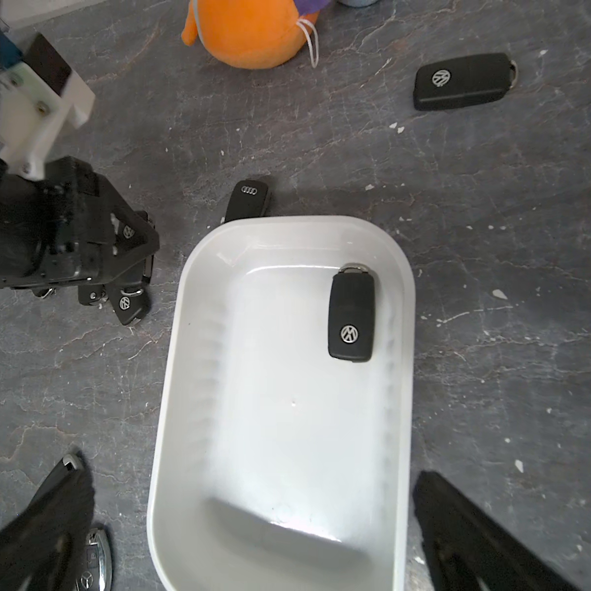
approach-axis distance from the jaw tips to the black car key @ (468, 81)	232mm
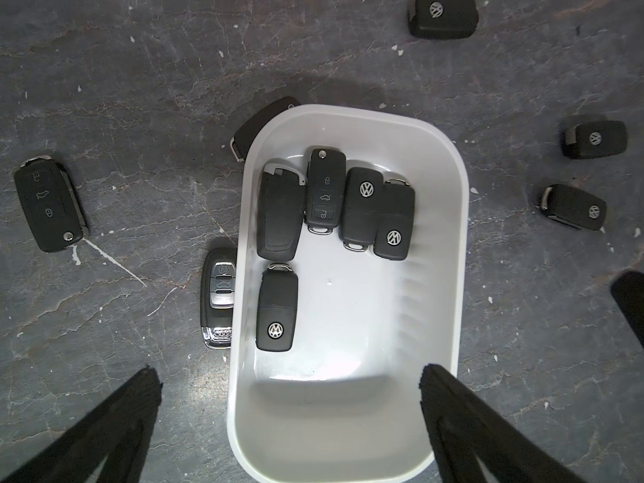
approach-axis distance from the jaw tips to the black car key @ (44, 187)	135mm
